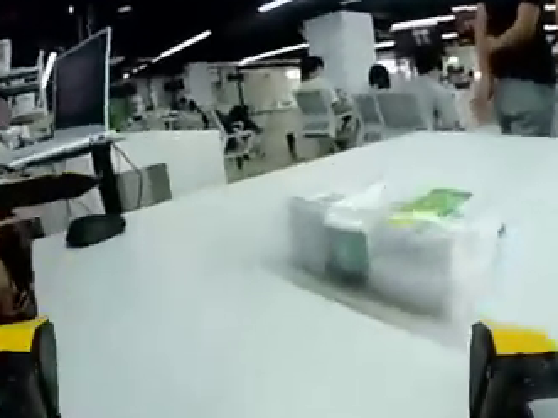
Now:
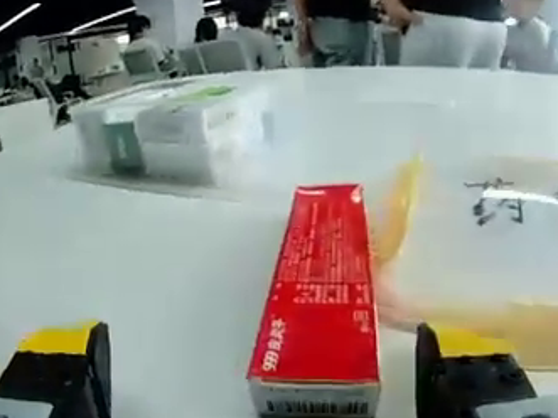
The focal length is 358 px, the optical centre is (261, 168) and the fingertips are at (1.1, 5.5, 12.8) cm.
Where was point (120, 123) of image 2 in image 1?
[346, 230]
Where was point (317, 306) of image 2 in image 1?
out of view
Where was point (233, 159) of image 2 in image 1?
[470, 291]
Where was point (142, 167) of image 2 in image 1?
[364, 280]
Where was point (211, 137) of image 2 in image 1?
[455, 270]
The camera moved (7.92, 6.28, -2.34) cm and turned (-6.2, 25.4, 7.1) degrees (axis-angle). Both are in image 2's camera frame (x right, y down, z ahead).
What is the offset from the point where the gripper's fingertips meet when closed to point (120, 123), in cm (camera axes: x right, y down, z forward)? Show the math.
Same point in image 1: (346, 230)
Lens distortion: too large to triangulate
Estimated depth ≈ 32.8 cm
Right of the camera ≈ -13.7 cm
Down from the camera ≈ -4.4 cm
From the fingertips = (right, down, depth) - fingertips = (-13.7, -4.4, 32.8) - (1.1, 5.5, 12.8) = (-14.8, -9.9, 20.0) cm
Between the fingers? no
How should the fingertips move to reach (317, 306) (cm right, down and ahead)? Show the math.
Same point in image 1: out of view, so can't triangulate
Estimated depth ≈ 12.1 cm
Right of the camera ≈ 2.0 cm
Down from the camera ≈ 5.0 cm
From the fingertips = (right, down, depth) - fingertips = (2.0, 5.0, 12.1) - (1.1, 5.5, 12.8) = (0.9, -0.5, -0.7) cm
Between the fingers? yes
